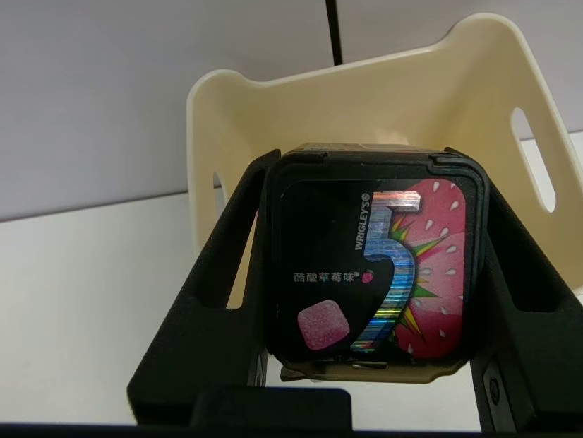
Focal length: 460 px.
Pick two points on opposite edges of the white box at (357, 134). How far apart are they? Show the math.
Real size ≈ 13.2 cm
Endpoints: (187, 116), (577, 158)
Apparent size = sqrt((577 - 187)^2 + (158 - 116)^2) = 392 px
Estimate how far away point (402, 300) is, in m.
0.094
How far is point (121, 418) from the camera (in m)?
0.248
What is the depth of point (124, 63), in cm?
17.6
